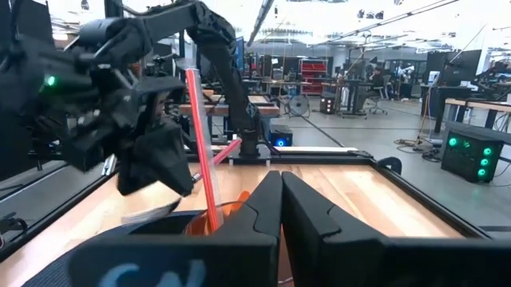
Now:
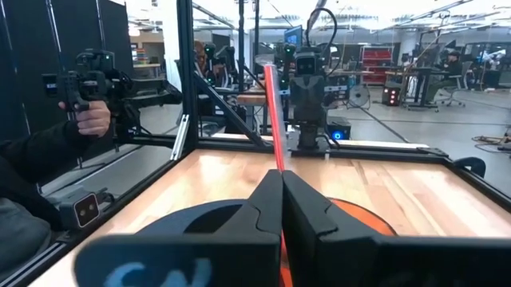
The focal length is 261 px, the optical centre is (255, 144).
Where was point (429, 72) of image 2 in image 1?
[358, 84]
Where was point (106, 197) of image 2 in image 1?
[14, 223]
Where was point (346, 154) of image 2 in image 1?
[287, 159]
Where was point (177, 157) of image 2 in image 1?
[110, 171]
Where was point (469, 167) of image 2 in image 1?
[389, 166]
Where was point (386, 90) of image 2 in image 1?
[323, 100]
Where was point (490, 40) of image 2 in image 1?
[402, 57]
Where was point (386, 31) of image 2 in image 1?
[321, 46]
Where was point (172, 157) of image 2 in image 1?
[104, 172]
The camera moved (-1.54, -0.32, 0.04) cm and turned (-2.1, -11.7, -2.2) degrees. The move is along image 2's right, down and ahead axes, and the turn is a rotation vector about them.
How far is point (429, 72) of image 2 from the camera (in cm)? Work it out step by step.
Match in image 1: (358, 84)
Lens distortion: small
With the camera's turn undone = (358, 84) rotated by (2.1, 11.7, 2.2) degrees = (430, 72)
Disparity in x = 430 - 429 = 1 px, too small to triangulate
Depth ≈ 459.1 cm
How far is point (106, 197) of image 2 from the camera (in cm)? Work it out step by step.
Match in image 1: (14, 223)
Lens distortion: small
With the camera's turn undone = (14, 223) rotated by (2.1, 11.7, 2.2) degrees = (97, 195)
Disparity in x = 97 - 106 = -9 px, too small to triangulate
Depth ≈ 44.6 cm
